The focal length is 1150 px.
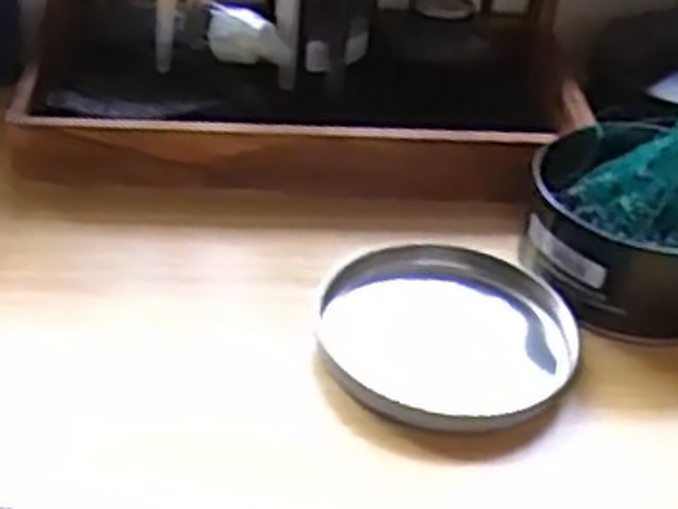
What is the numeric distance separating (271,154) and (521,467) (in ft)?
0.698

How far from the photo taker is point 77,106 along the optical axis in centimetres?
60.4

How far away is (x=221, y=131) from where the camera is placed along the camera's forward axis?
578 mm

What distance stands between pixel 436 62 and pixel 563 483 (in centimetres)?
28.8

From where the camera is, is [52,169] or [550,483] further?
[52,169]

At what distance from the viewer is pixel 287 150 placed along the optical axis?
585 millimetres

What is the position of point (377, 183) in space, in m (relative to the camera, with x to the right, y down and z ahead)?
(0.020, -0.037, 0.590)

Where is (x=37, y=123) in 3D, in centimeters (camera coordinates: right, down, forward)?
(-14.9, -6.5, 56.2)

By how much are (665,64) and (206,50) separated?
0.254 m

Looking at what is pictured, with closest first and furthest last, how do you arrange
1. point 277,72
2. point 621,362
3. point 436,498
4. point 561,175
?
point 436,498, point 621,362, point 561,175, point 277,72

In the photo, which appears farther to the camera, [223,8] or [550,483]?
[223,8]

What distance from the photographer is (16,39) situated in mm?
657

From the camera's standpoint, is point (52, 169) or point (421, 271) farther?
point (52, 169)

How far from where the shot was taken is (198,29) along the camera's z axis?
61.0 cm

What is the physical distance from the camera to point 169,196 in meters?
0.587

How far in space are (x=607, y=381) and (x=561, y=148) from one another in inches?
4.92

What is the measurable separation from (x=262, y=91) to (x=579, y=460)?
28.3cm

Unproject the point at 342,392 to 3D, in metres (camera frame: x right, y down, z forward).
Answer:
(0.001, 0.058, 0.490)

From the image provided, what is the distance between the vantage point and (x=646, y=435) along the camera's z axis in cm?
47.5

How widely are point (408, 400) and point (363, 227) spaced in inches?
5.30

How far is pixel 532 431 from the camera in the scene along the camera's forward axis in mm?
478

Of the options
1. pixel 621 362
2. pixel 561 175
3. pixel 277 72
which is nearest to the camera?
pixel 621 362

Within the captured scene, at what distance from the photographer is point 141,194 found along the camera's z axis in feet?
1.917
